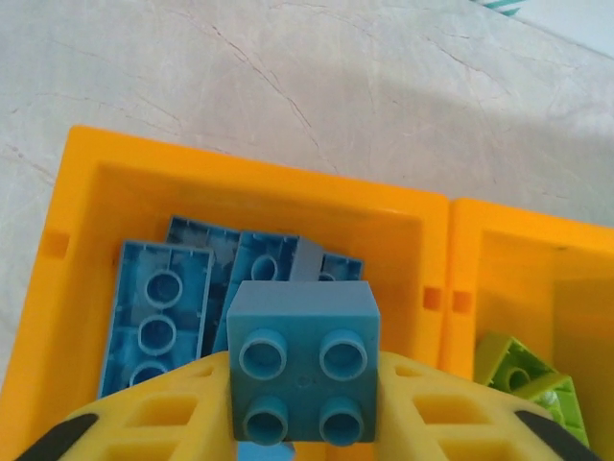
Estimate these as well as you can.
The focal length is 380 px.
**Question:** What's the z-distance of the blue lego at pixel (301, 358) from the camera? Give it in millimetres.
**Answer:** 77 millimetres

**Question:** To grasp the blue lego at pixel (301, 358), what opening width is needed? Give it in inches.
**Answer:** 1.2 inches

